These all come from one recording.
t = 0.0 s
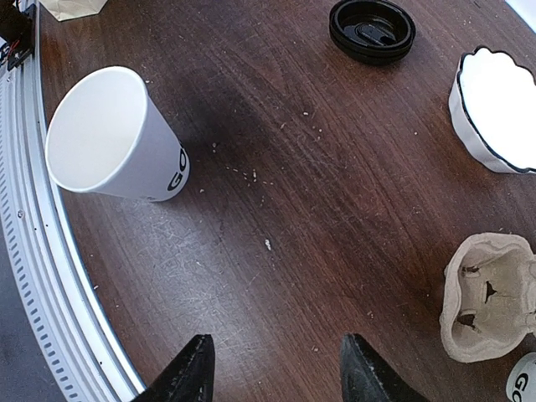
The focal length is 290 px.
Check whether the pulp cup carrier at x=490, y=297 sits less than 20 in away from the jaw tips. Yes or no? Yes.
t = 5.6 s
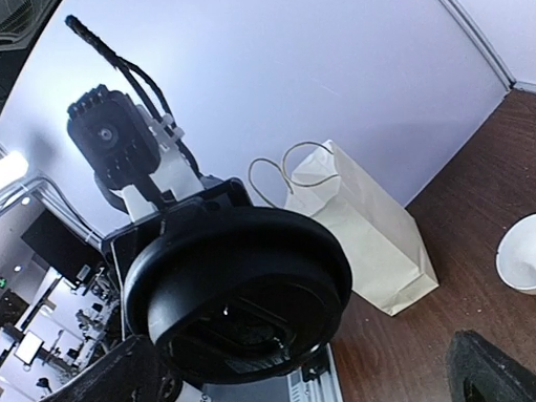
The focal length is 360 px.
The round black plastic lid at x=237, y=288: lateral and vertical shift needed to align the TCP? 0.7 in left, then 0.7 in up.
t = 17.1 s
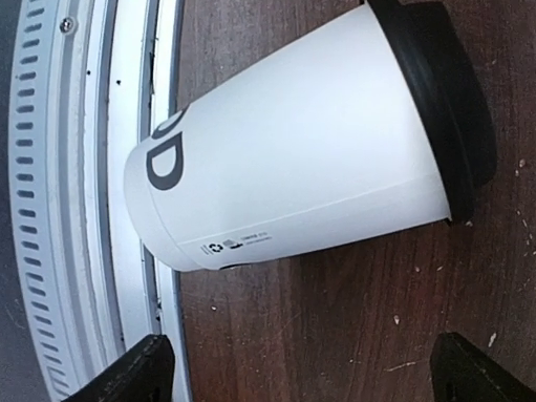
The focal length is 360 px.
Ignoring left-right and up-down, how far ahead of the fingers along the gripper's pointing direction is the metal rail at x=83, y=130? 4.4 in.
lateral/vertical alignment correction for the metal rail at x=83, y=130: 4.9 in left, then 1.4 in up.
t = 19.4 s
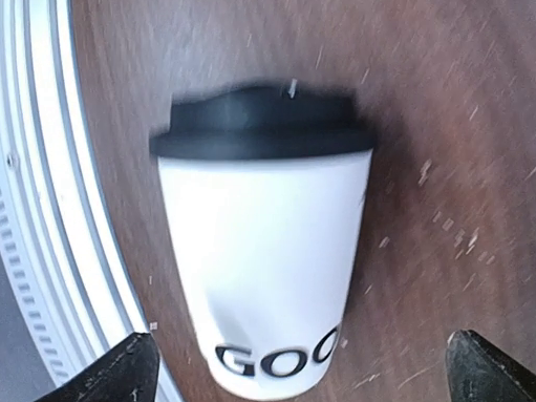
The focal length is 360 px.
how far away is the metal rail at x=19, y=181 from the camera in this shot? 8.1 in.
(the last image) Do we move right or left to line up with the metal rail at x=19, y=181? Left.
